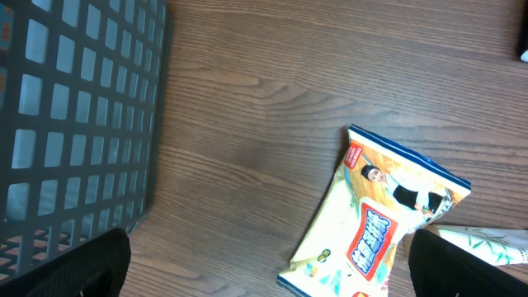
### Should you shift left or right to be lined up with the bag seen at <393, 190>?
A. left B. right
B

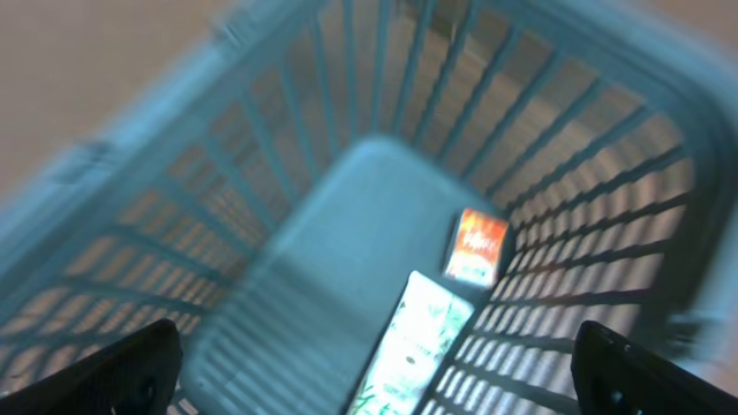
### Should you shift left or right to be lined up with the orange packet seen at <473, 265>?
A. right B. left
A

